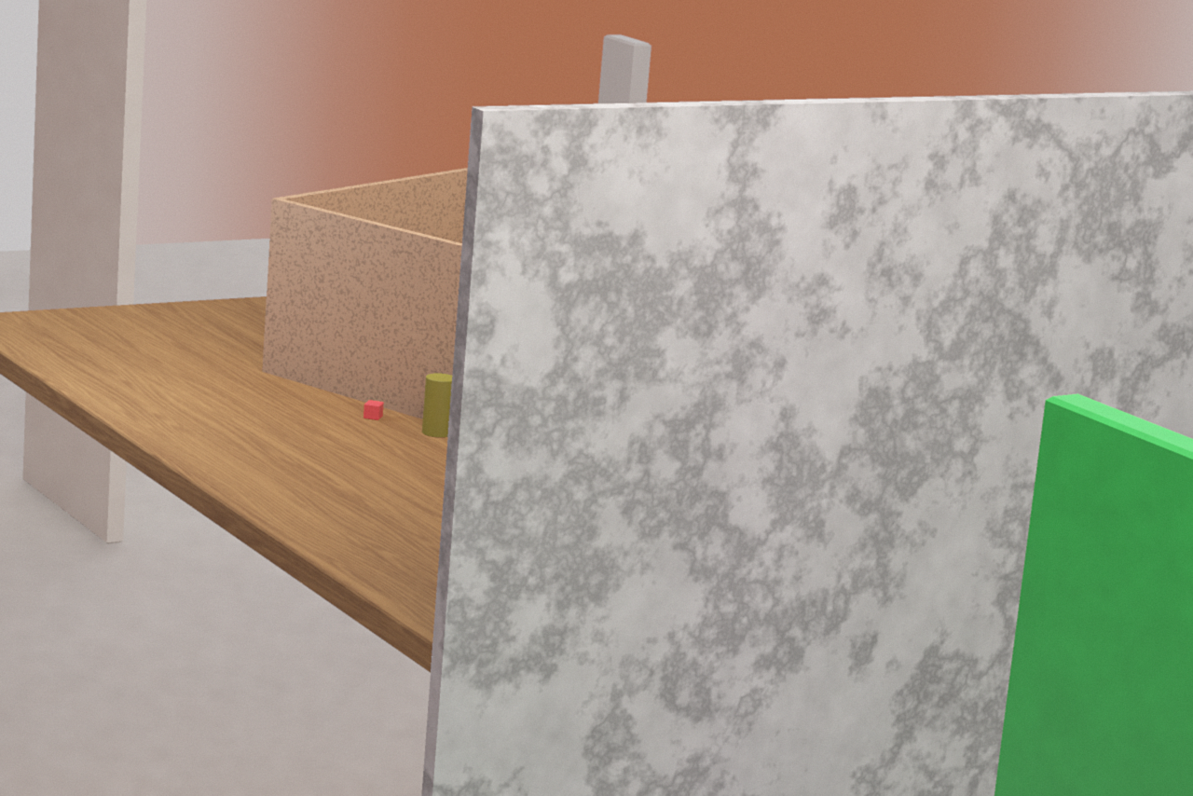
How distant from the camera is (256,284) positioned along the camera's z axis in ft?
25.91

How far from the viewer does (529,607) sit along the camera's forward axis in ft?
8.90

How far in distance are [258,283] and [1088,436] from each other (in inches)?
224.40

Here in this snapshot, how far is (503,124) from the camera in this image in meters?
2.56

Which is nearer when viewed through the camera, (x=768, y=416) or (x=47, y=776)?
(x=768, y=416)

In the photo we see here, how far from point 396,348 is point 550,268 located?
0.86m

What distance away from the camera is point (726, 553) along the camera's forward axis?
2826 millimetres

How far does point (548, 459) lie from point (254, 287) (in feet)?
17.29

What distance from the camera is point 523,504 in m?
2.68

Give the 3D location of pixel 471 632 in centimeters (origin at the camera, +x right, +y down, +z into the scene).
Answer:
(-11.6, 21.8, 268.4)

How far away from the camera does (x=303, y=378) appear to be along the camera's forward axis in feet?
11.67

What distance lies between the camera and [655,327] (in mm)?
2706

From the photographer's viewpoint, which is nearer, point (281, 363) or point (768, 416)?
point (768, 416)

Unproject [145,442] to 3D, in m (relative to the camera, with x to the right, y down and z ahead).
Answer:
(-0.509, 0.050, 3.262)

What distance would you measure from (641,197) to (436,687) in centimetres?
49.3

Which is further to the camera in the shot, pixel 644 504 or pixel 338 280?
pixel 338 280

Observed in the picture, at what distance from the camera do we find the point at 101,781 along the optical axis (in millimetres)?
4572
